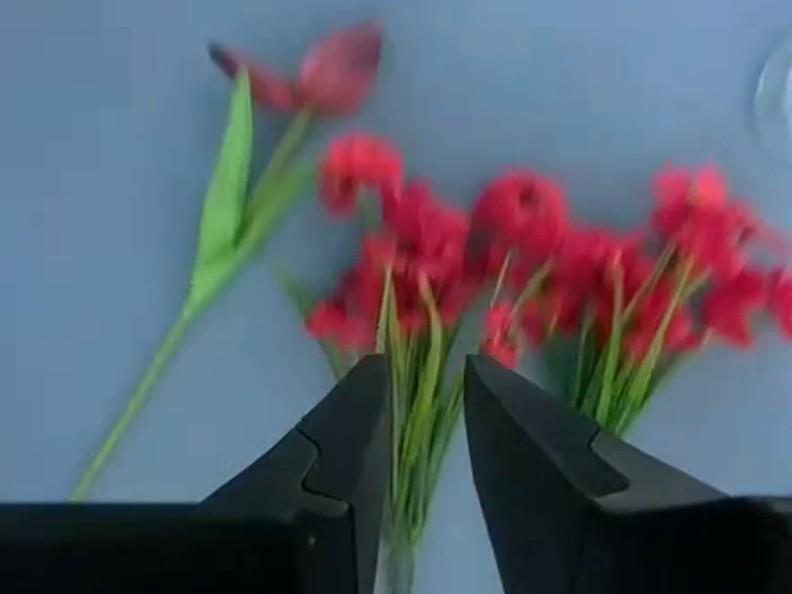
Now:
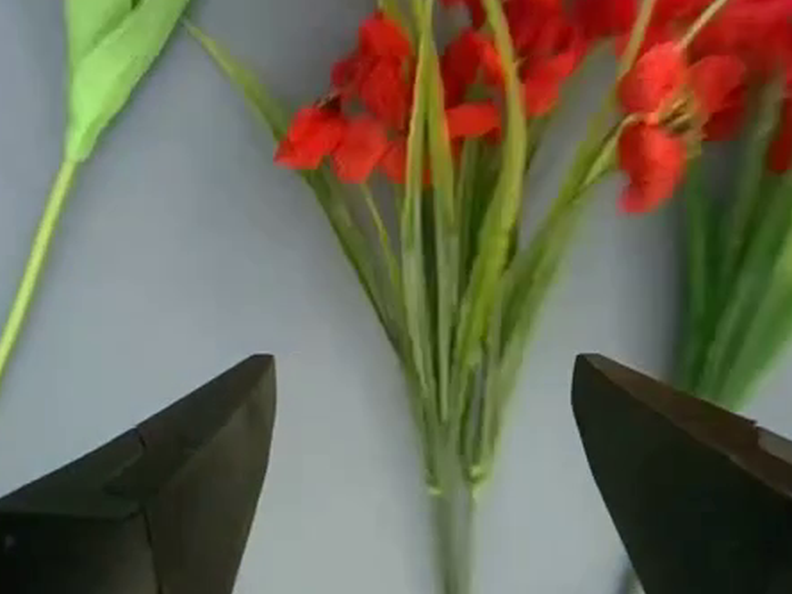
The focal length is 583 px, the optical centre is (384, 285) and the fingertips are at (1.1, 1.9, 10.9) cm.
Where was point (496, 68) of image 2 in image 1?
[429, 297]
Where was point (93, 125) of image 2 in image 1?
[199, 302]
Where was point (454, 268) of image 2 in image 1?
[403, 402]
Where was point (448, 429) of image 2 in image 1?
[397, 507]
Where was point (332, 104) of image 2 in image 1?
[338, 301]
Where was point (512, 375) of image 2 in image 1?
[437, 469]
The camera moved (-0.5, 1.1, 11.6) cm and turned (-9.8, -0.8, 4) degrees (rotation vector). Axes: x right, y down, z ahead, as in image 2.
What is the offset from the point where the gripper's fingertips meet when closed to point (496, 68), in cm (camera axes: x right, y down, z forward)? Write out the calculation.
In image 1: (429, 297)
Lens distortion: small
Without the rotation = (429, 297) rotated by (9.8, 0.8, -4) degrees = (435, 193)
Shift in y = 193 - 68 = 125 px
Pixels from centre = 193 - 285 = -92 px
Depth = (focal length * move down - pixels from centre * move ahead) / shift = (583 * 1.1 - (-92) * 11.6) / 125 = (641.3 - (-1067.2)) / 125 = 1708.5 / 125 = 13.7 cm
Right of the camera = (x - centre x) * depth / focal length = (496 - 384) * 13.7 / 583 = 2.6 cm
Down from the camera = (y - centre y) * depth / focal length = (68 - 285) * 13.7 / 583 = -5.1 cm
From the fingertips = (right, down, depth) - fingertips = (2.6, -5.1, 13.7) - (1.1, 1.9, 10.9) = (1.5, -7.0, 2.8) cm
Between the fingers? no
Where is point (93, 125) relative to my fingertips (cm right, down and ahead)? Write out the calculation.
In image 1: (199, 302)
Lens distortion: small
Without the rotation = (199, 302) rotated by (9.8, 0.8, -4) degrees = (205, 215)
Shift in x = 205 - 93 = 112 px
Pixels from centre = 205 - 384 = -179 px
Depth = (focal length * move right - pixels from centre * move ahead) / shift = (583 * (-0.5) - (-179) * 11.6) / 112 = (-291.5 - (-2076.4)) / 112 = 1784.9 / 112 = 15.9 cm
Right of the camera = (x - centre x) * depth / focal length = (93 - 384) * 15.9 / 583 = -7.9 cm
Down from the camera = (y - centre y) * depth / focal length = (125 - 285) * 15.9 / 583 = -4.4 cm
From the fingertips = (right, down, depth) - fingertips = (-7.9, -4.4, 15.9) - (1.1, 1.9, 10.9) = (-9.0, -6.3, 5.0) cm
Between the fingers? no
